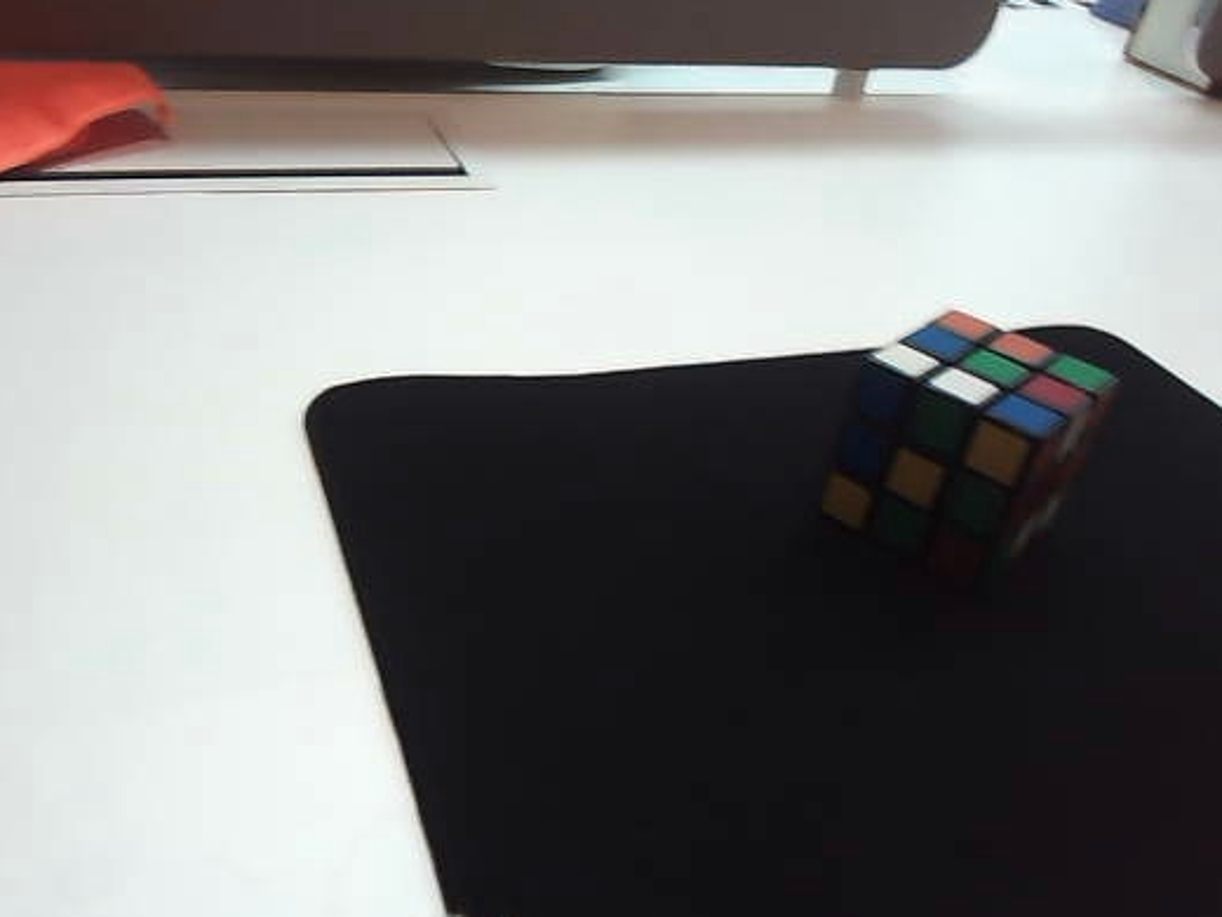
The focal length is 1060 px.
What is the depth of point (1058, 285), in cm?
53.1
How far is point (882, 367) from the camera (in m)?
0.313
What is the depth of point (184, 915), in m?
0.219
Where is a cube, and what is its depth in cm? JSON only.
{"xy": [969, 431], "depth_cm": 30.2}
